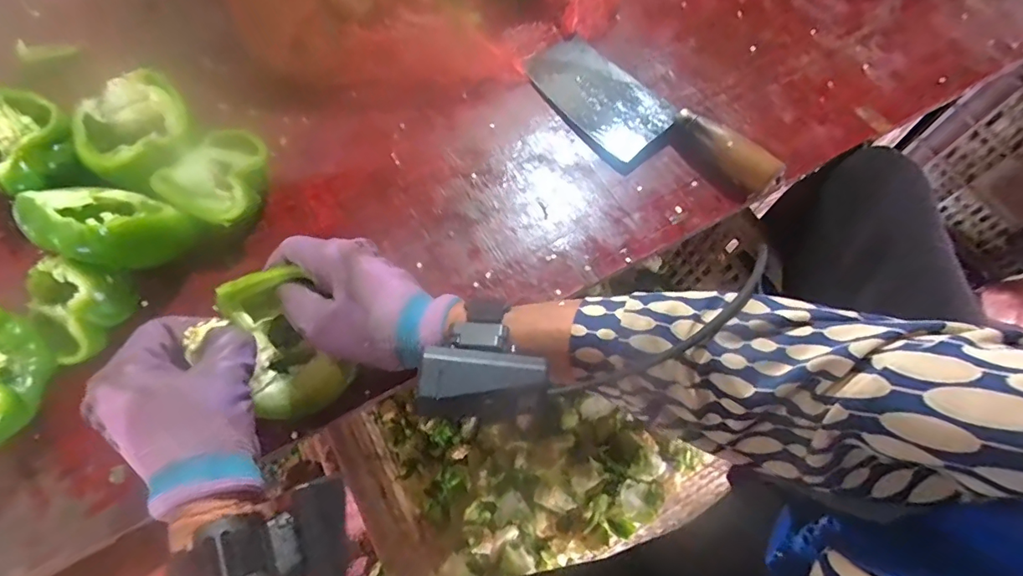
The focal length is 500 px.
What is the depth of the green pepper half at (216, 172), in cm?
40.1
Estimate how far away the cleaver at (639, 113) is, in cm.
42.1
